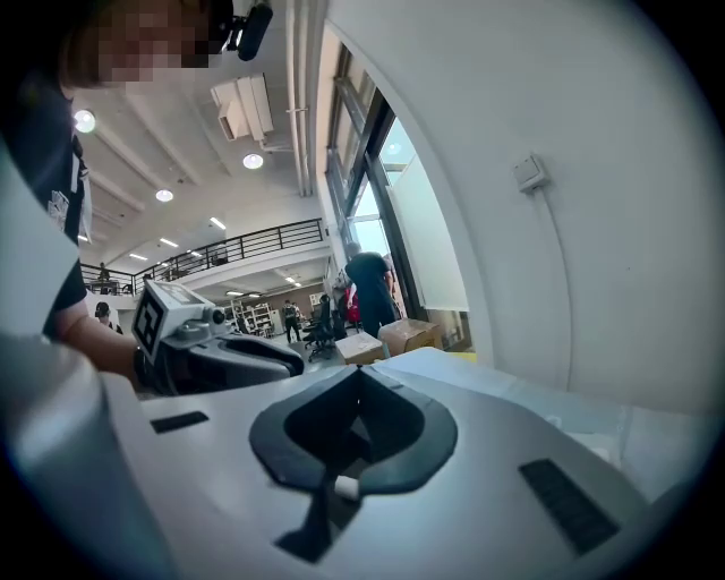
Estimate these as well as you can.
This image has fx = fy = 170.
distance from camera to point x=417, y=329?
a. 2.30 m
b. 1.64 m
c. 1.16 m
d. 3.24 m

c.

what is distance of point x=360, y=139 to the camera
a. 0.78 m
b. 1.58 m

b.

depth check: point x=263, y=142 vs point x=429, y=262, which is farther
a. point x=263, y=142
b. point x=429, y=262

a.

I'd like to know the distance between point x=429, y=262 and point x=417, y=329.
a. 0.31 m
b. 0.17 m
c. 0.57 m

c.

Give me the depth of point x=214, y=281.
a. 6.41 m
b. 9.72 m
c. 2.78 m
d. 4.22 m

d.

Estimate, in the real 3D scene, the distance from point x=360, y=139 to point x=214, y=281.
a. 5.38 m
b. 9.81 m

a.

